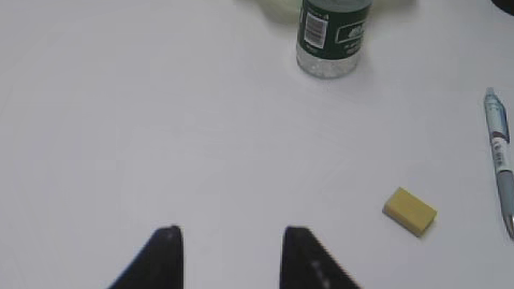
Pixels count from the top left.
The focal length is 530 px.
Prompt: Zoomed in at the top of this image and scrolling down, which of the bottle at pixel [337, 4] or the eraser comes into view first?
Response: the bottle

Prompt: If a tool sits on the right side of the bottle at pixel [337, 4] in the camera's view and pushes it sideways, will the bottle at pixel [337, 4] move away from the gripper?
Response: no

Prompt: If something struck the eraser on its right as seen in the photo, would the eraser move toward the edge or the middle of the frame?
Response: the middle

Prompt: If air were blown at the bottle at pixel [337, 4] from the outside inward toward the photo's middle, which way would the bottle at pixel [337, 4] be pushed, right or left?
Response: left

